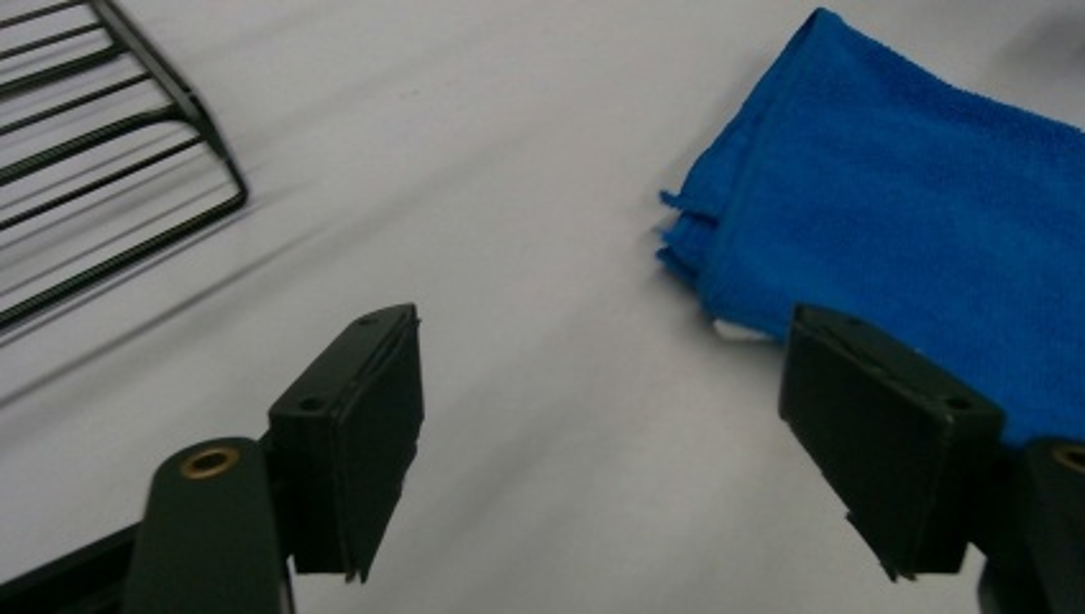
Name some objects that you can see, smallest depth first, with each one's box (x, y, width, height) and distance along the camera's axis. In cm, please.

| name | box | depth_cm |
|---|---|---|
| black wire rack | [0, 0, 248, 330] | 20.4 |
| blue towel | [660, 10, 425, 438] | 20.9 |

